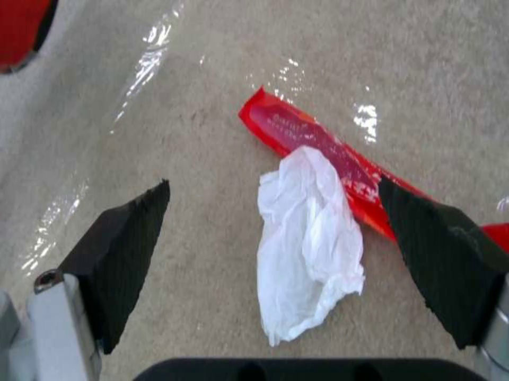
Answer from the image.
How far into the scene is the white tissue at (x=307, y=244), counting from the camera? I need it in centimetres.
About 19.5cm
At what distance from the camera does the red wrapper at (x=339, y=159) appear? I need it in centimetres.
About 20.8cm
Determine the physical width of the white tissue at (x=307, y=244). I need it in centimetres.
About 7.7cm
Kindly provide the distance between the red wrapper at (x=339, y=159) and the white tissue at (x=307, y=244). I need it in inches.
About 2.3in
